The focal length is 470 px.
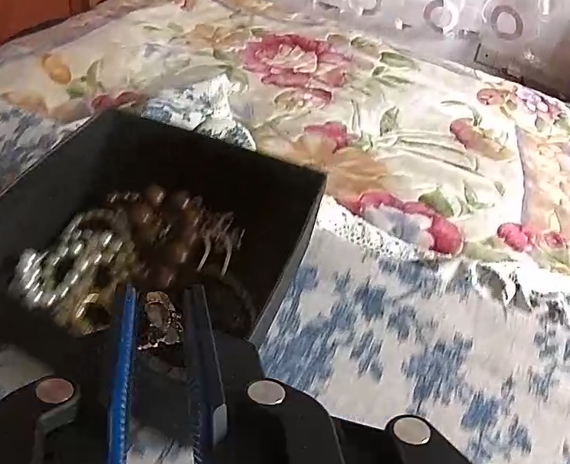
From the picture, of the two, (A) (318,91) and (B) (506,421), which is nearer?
(B) (506,421)

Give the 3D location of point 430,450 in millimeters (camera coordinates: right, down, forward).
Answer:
(26, 36, 71)

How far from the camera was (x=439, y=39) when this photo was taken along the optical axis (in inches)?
71.79

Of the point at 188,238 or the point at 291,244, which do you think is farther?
the point at 291,244

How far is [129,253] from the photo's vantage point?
21.9 cm

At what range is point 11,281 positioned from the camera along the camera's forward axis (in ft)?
0.65

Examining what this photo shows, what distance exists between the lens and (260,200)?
0.24 m

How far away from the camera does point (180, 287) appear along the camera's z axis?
0.20 m

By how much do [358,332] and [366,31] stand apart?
192.0 centimetres

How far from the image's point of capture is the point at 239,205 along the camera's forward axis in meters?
0.24

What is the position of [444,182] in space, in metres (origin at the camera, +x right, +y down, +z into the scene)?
(0.291, -0.081, 0.814)

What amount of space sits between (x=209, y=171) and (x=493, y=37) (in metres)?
1.92

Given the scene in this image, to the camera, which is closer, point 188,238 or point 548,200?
point 188,238

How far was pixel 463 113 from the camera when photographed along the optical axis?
1015mm

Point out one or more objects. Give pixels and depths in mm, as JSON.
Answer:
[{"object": "blue-flowered white cover", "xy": [430, 357], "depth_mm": 229}, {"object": "rose-patterned quilt", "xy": [353, 96], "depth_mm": 985}]

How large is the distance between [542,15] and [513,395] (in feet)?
6.27

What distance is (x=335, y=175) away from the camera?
2.494 ft

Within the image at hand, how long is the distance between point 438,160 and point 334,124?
8.40 inches
